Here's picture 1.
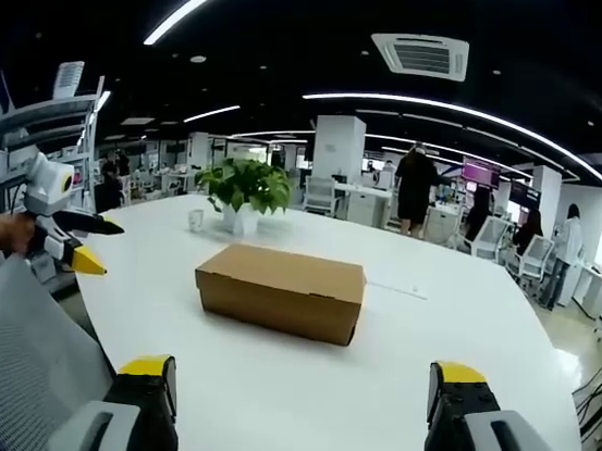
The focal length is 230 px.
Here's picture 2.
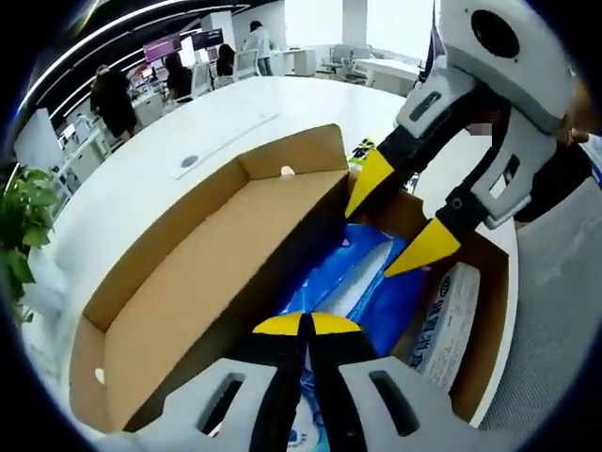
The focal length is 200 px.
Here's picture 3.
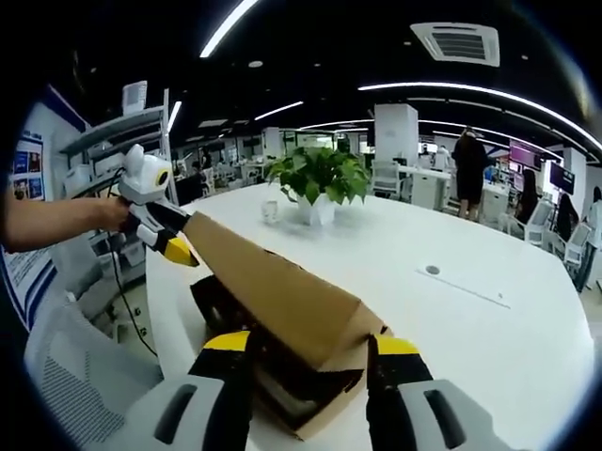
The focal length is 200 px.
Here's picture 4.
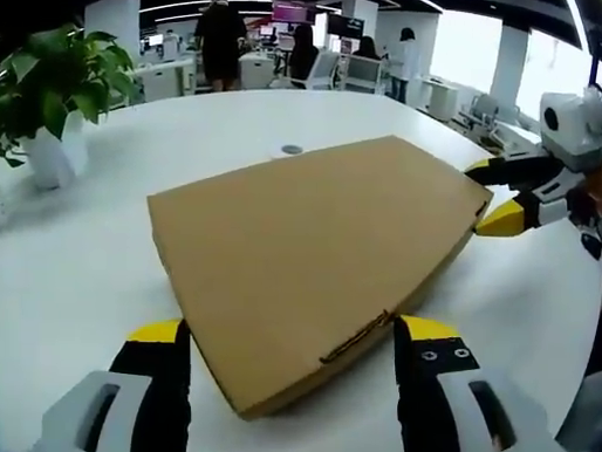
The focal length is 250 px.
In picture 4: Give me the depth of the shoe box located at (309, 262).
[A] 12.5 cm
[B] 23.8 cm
[A]
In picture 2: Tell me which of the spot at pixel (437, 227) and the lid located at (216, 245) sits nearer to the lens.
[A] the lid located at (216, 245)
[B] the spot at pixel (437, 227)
[B]
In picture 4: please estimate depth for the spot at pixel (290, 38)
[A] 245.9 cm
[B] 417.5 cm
[A]
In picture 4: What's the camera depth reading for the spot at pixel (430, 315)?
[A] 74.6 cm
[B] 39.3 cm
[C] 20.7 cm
[C]
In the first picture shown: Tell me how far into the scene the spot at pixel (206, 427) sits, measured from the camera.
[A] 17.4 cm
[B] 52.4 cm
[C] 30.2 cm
[A]
